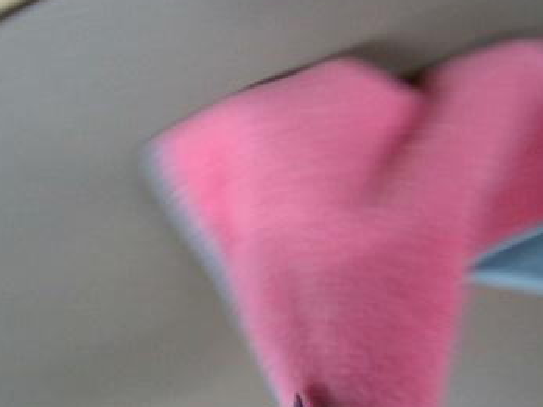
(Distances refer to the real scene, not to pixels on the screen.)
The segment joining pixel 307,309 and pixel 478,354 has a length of 13 centimetres.
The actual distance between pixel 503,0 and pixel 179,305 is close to 17 centimetres.
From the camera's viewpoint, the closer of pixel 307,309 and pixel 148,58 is pixel 307,309.
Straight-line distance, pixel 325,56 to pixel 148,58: 6 centimetres.
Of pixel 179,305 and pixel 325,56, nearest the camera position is pixel 325,56.
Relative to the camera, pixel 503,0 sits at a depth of 19 centimetres.
